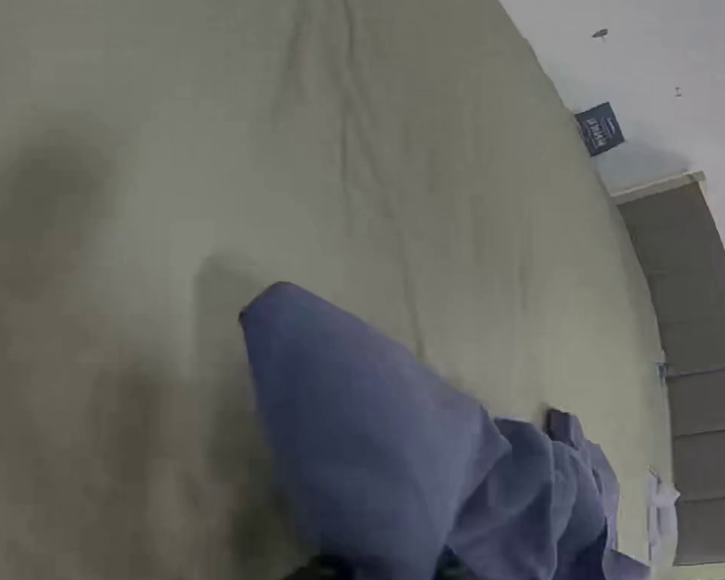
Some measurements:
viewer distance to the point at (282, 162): 14.8cm
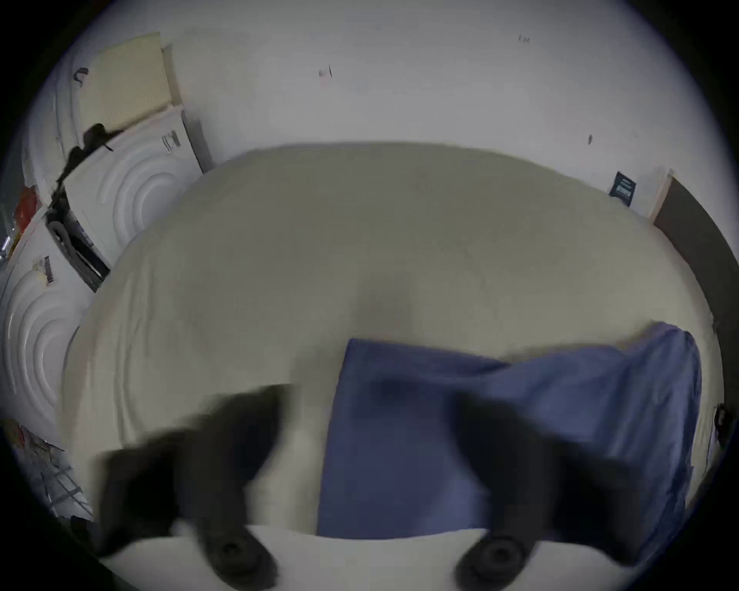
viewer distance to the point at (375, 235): 24.8cm
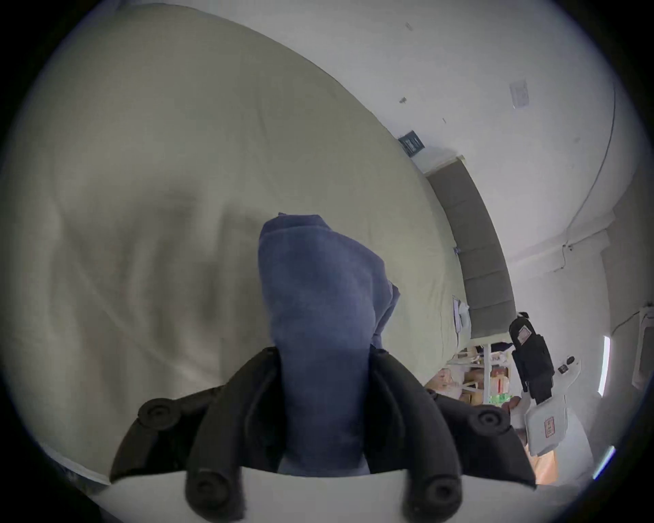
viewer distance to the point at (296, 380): 8.0cm
